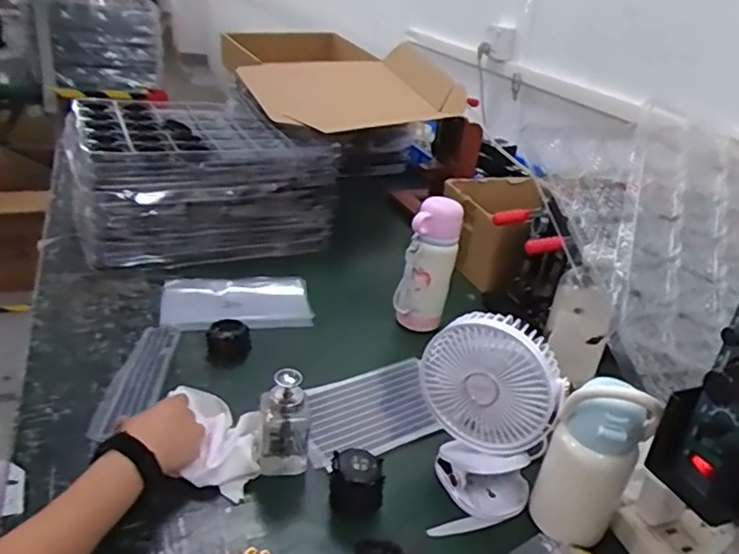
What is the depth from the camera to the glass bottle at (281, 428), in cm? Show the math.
Edges: (287, 367), (282, 476)
Actual size across the line of sight ≈ 11.8 cm
Size in pixels = sqrt((287 - 282)^2 + (476 - 367)^2) = 109 px
Focal length ≈ 610 px
Distance = focal length * actual size / size in pixels = 610 * 11.8 / 109 = 66.0 cm
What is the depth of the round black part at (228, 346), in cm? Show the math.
Edges: (228, 319), (228, 367)
Actual size across the line of sight ≈ 6.8 cm
Size in pixels = 367 - 319 = 48 px
Distance = focal length * actual size / size in pixels = 610 * 6.8 / 48 = 86.4 cm
